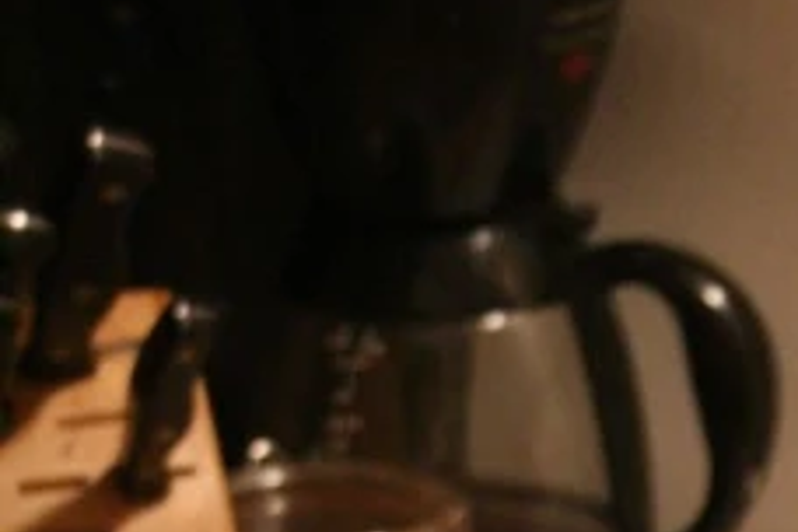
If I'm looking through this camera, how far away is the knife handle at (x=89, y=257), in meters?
Roughly 1.746 meters.
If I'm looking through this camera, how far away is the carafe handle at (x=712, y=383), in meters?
Roughly 2.018 meters.
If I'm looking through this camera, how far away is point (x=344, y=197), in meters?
Roughly 1.999 meters.
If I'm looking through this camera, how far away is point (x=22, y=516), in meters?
Roughly 1.774 meters.
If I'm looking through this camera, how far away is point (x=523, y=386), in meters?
Roughly 2.065 meters.
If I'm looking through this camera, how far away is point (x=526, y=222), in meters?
Roughly 2.034 meters.
